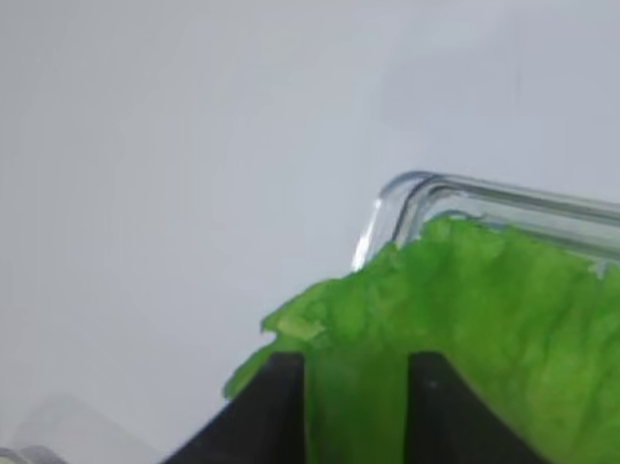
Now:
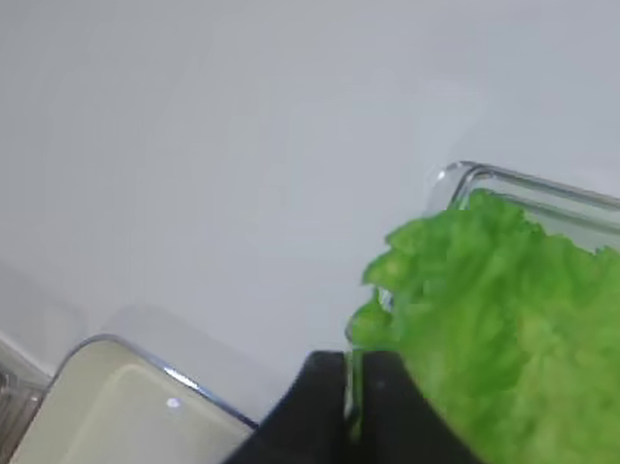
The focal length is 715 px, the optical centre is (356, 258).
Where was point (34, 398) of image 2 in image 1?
out of view
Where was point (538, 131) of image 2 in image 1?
[543, 113]
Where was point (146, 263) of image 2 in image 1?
[62, 342]
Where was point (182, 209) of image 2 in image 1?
[102, 267]
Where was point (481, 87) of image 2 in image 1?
[458, 62]
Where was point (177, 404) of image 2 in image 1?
out of view
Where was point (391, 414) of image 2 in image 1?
on the gripper
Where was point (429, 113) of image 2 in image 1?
[393, 107]
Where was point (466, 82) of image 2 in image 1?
[438, 59]
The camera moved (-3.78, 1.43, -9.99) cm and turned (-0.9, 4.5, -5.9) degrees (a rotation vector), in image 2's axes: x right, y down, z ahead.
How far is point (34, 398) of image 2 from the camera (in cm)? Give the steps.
Same point in image 1: out of view, so can't triangulate
Depth: about 37.3 cm
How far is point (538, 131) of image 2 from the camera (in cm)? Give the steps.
Same point in image 1: (543, 113)
Lens distortion: small
Corrected for the turn = (543, 113) rotated by (0.9, -4.5, 5.9) degrees = (499, 121)
Disparity in x = 499 - 538 = -39 px
Pixels from centre = 499 - 356 = 143 px
Depth = (focal length * move right - pixels from centre * move ahead) / disparity = (715 * (-3.78) - 143 * (-9.99)) / (-39) = (-2702.7 - (-1428.57)) / (-39) = -1274.13 / (-39) = 32.7 cm
